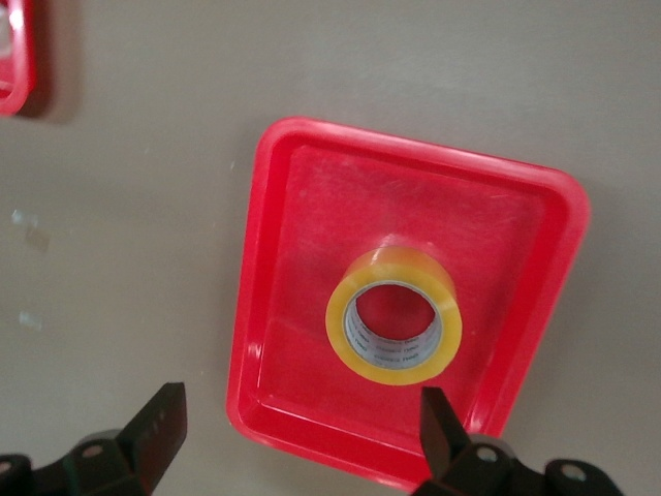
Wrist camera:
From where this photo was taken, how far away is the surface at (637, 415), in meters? About 0.357 meters
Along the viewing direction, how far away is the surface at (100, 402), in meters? About 0.502 meters
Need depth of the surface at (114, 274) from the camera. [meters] About 0.440 meters
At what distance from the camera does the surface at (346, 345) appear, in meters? About 0.344 meters
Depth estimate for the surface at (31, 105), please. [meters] About 0.402 meters
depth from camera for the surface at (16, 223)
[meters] About 0.450 meters
